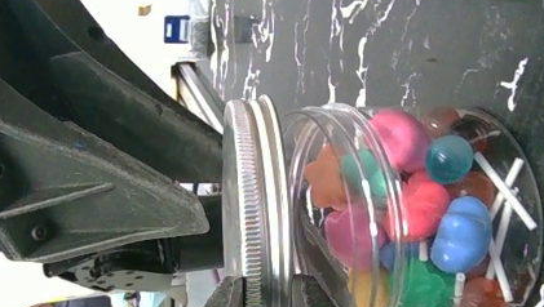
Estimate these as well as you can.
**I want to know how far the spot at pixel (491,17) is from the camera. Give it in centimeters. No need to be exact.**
18cm.

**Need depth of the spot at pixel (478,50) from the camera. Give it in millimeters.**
190mm.

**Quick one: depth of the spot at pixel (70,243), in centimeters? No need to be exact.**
21cm.

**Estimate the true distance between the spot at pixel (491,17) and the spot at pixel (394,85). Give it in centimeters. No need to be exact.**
6cm.

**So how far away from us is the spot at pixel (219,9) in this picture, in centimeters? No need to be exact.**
51cm.

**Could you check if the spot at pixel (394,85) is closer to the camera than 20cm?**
No.

